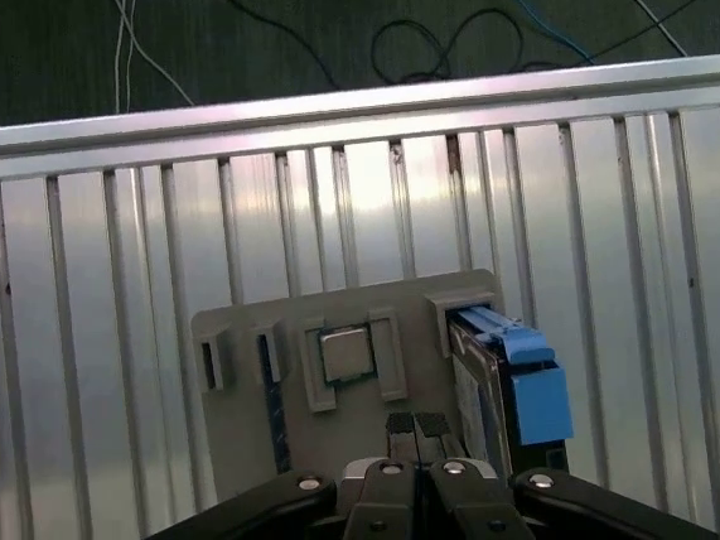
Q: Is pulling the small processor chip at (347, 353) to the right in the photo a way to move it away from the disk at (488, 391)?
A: no
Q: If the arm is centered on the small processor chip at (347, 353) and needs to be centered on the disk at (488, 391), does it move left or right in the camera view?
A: right
